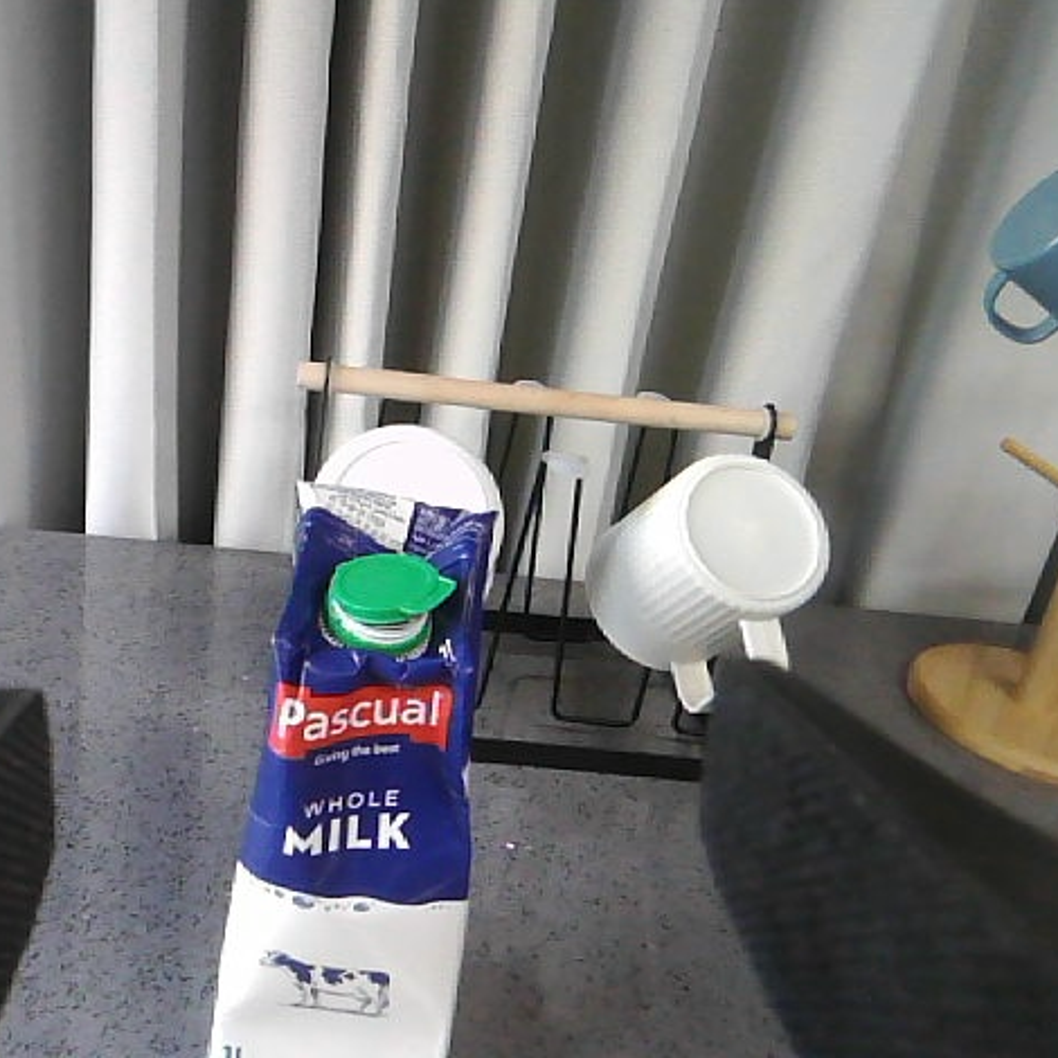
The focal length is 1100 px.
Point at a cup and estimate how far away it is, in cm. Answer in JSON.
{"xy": [721, 552], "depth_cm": 47.6}
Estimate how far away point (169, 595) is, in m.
0.659
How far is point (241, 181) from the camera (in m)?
0.641
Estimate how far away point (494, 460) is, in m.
0.716
